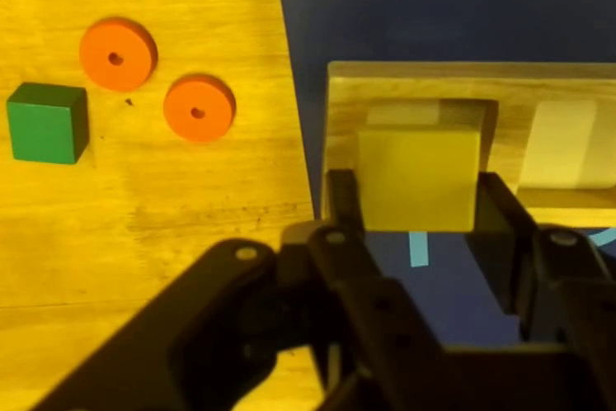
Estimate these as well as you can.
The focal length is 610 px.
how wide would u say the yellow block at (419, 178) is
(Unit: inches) approx. 1.2 inches
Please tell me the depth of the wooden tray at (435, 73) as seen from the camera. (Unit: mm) approx. 177 millimetres
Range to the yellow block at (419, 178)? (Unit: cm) approx. 15.6 centimetres
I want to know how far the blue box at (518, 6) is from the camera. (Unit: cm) approx. 17.7 centimetres
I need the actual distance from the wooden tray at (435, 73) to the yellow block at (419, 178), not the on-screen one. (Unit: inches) approx. 1.4 inches
